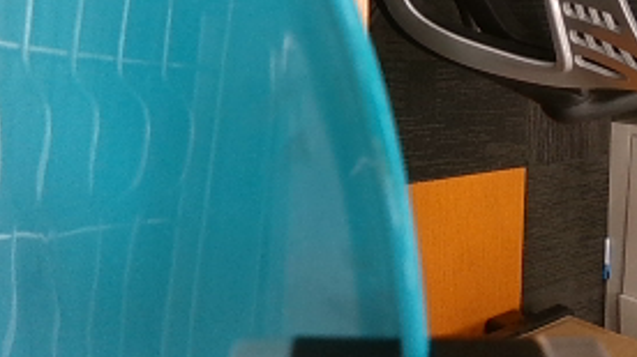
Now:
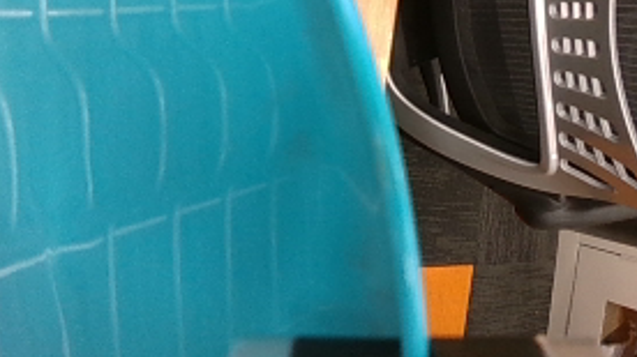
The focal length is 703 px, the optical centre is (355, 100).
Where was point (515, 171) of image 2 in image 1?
[536, 72]
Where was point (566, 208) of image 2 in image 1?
[590, 100]
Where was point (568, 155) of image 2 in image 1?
[581, 51]
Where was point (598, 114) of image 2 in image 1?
[601, 8]
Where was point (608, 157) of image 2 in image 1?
[615, 48]
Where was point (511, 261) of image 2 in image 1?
[563, 159]
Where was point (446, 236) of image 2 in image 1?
[495, 142]
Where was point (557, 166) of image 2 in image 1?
[572, 63]
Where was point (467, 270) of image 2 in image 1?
[520, 172]
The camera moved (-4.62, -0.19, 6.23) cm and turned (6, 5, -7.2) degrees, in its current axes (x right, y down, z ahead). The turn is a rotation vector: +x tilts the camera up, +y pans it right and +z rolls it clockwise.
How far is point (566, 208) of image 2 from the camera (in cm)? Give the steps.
In image 1: (590, 100)
Lens distortion: small
Without the rotation = (590, 100) rotated by (-6, -5, 7.2) degrees = (519, 198)
Shift in x = 519 - 566 = -47 px
Pixels from centre = 519 - 355 = 164 px
Depth = (focal length * move right - pixels from centre * move ahead) / shift = (703 * (-4.62) - 164 * 6.23) / (-47) = (-3247.86 - 1021.72) / (-47) = -4269.58 / (-47) = 90.8 cm
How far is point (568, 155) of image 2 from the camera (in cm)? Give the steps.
In image 1: (581, 51)
Lens distortion: small
Without the rotation = (581, 51) rotated by (-6, -5, 7.2) degrees = (515, 149)
Shift in x = 515 - 568 = -53 px
Pixels from centre = 515 - 355 = 160 px
Depth = (focal length * move right - pixels from centre * move ahead) / shift = (703 * (-4.62) - 160 * 6.23) / (-53) = (-3247.86 - 996.8) / (-53) = -4244.66 / (-53) = 80.1 cm
